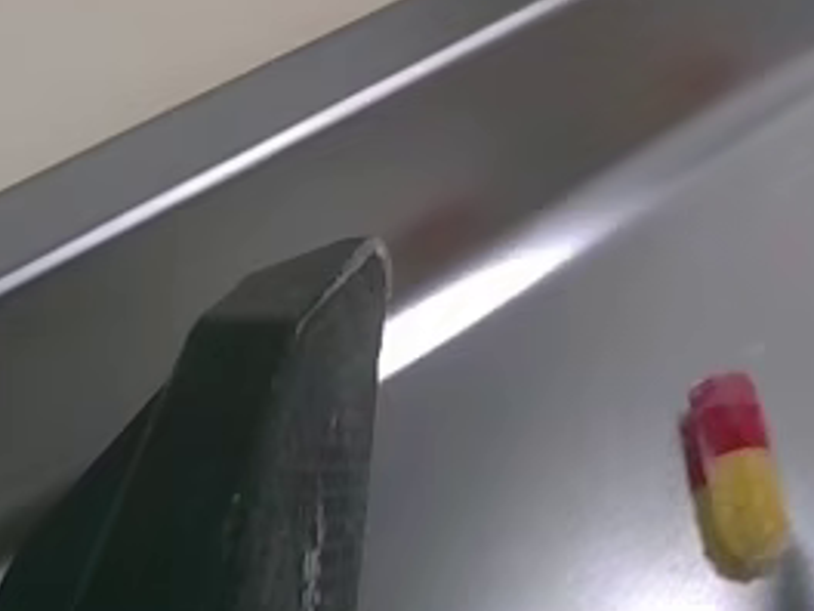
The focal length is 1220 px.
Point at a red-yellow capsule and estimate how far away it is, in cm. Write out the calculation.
Location: (729, 452)
Endpoints: (710, 377), (757, 576)
Apparent size = √((757 − 710)² + (576 − 377)²) = 204 px
Physical size ≈ 2.2 cm
Depth = focal length × physical size ÷ apparent size = 1220 × 2.2 ÷ 204 = 13.2 cm
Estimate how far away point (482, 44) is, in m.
0.132
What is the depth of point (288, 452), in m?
0.070
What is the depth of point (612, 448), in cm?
12.9
